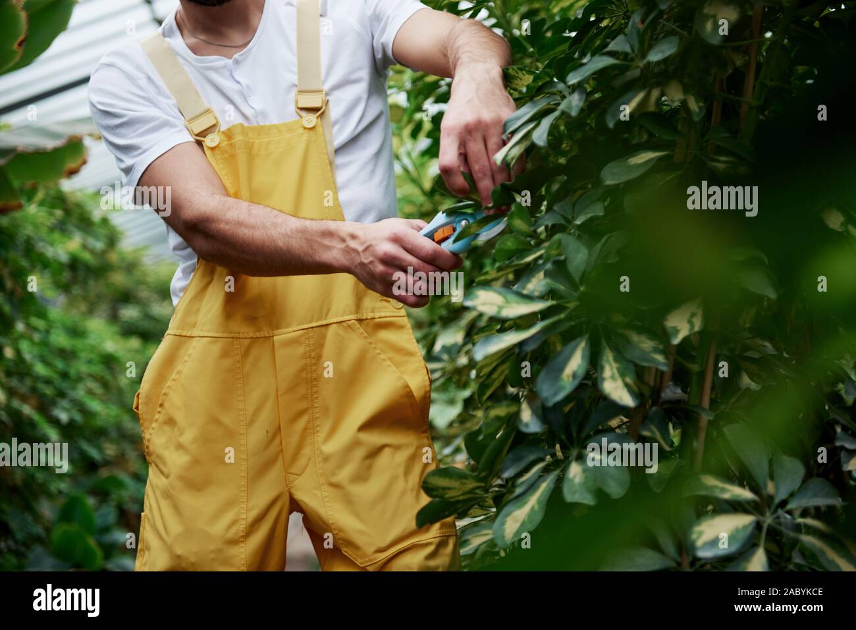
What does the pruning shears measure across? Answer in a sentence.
That'd be about 0.06 meters.
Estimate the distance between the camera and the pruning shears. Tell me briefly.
1.84 meters, roughly.
